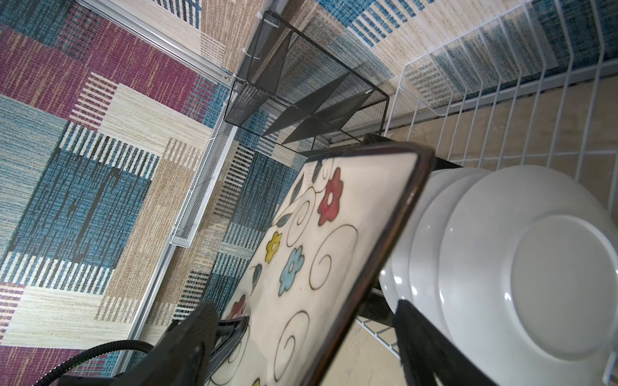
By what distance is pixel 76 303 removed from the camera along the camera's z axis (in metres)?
0.58

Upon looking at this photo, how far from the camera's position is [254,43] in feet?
1.48

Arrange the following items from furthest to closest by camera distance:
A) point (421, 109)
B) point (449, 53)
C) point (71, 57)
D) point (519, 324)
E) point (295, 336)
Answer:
point (71, 57), point (421, 109), point (449, 53), point (519, 324), point (295, 336)

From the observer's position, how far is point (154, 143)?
2.129 ft

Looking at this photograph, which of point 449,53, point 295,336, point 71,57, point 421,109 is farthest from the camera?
point 71,57

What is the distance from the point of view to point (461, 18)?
320 mm

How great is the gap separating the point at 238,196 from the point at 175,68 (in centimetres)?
41.7

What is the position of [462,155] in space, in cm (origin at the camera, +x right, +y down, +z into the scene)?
(28.3, -5.9, 39.3)

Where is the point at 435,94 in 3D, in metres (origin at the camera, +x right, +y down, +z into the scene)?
(0.276, -0.191, 0.461)

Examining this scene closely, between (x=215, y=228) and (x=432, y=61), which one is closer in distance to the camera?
(x=432, y=61)

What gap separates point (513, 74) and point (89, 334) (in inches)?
43.82

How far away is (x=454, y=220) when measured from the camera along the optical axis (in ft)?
0.64

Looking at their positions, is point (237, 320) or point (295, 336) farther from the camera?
point (237, 320)

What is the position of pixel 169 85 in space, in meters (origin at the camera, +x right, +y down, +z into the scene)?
(-0.414, -0.299, 0.658)

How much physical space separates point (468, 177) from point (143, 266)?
0.81 metres

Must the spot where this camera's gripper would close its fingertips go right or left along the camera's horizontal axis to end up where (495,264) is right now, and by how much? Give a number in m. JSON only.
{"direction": "right", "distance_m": 0.157}

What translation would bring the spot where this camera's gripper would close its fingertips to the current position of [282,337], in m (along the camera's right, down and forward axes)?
(-0.013, 0.032, 0.036)

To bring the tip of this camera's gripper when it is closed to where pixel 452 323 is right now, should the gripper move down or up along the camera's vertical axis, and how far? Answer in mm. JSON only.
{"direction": "down", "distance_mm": 56}

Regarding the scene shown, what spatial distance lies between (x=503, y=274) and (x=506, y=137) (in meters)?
0.26

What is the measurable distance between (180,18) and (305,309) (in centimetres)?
67.8

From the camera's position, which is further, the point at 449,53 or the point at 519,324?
the point at 449,53

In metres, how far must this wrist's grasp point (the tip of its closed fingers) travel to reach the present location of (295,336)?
0.03

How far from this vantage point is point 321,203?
0.598 feet

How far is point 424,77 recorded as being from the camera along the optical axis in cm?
43.7

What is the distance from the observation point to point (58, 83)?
54.8 centimetres

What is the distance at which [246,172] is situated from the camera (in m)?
0.78

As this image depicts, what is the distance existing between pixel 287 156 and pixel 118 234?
1.863 feet
